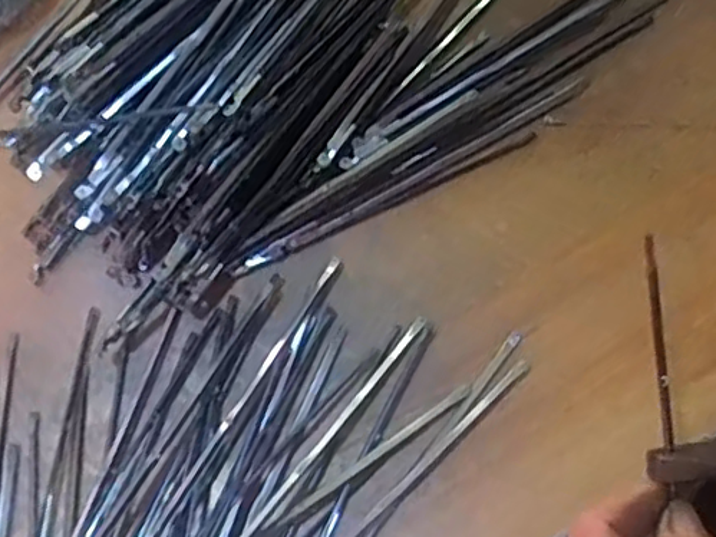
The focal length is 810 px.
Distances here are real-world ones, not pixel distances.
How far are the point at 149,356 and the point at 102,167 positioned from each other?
94mm

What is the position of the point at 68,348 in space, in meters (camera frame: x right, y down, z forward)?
(-0.140, 0.038, 0.394)

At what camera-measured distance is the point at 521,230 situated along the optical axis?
403 mm

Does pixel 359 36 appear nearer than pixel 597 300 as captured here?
No

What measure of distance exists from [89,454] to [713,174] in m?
0.34

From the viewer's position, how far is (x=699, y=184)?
0.41 m

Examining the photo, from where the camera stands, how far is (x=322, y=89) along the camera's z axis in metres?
0.43

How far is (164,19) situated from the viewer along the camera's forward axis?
1.345 feet

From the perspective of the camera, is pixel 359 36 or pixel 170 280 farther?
pixel 359 36

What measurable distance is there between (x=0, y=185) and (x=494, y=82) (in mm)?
265

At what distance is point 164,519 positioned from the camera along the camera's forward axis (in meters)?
0.35

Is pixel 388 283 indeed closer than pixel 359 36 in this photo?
Yes

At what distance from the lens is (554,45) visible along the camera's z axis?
0.44 m

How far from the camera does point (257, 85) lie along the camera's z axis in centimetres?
40.6

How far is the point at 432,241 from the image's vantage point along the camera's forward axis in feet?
1.32

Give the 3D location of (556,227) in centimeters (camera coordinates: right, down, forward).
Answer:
(9.9, -2.1, 40.2)

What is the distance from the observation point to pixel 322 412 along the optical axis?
1.223 ft

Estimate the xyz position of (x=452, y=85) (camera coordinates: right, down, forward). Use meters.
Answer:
(0.050, -0.096, 0.424)

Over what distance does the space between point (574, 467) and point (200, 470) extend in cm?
17.0

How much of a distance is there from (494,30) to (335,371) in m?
0.22

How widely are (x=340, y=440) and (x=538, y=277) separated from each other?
0.12 m
